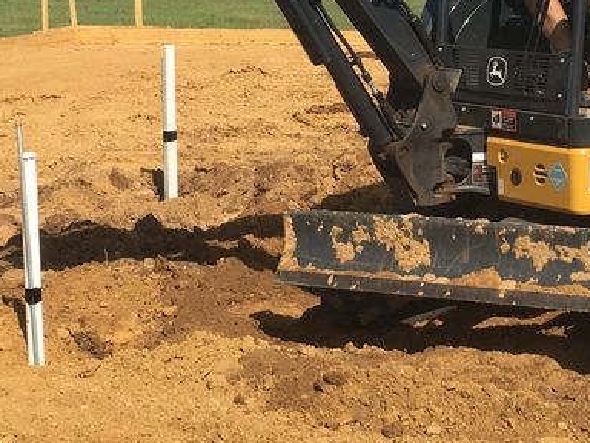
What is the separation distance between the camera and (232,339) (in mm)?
7382

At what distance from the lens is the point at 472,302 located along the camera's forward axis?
6.86m

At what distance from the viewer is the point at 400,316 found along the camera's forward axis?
7.66 m

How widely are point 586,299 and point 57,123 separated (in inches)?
353

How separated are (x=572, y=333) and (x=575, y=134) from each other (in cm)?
128

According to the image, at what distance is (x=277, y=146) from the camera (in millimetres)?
13188

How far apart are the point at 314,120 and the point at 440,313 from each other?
6.83 m

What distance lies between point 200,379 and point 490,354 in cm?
140

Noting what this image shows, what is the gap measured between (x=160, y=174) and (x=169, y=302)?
3805mm

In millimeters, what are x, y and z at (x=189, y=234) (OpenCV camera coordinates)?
(-677, 82, 9531)

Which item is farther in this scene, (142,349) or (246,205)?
(246,205)

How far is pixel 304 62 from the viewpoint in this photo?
19.4 meters

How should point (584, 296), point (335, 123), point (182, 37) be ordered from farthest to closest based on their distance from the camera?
point (182, 37) > point (335, 123) > point (584, 296)

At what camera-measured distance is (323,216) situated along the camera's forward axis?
7039 mm

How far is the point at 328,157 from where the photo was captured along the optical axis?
12265mm

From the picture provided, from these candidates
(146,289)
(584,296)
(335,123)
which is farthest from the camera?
(335,123)

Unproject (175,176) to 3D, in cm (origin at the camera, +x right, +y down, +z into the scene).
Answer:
(-90, -35, 1112)

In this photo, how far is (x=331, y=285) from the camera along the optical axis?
6916 millimetres

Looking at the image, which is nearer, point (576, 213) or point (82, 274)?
point (576, 213)

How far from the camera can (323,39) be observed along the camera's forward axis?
23.1 feet

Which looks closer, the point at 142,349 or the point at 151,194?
the point at 142,349

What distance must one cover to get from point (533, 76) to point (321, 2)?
1.10 metres

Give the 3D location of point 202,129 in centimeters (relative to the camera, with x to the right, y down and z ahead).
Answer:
(-88, -88, 1402)
